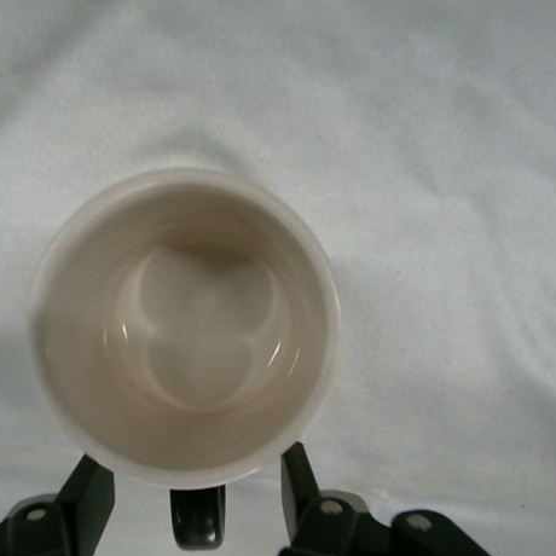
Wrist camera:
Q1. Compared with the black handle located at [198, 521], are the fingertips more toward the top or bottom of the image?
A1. The fingertips are nearer the top of the image than the black handle located at [198, 521].

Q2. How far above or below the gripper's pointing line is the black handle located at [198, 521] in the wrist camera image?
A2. Estimate: 3.4 cm down.

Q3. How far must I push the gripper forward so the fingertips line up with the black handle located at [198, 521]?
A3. That'd be 1.7 cm.

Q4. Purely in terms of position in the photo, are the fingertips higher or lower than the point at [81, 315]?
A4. In the photo, the fingertips appear lower than the point at [81, 315].

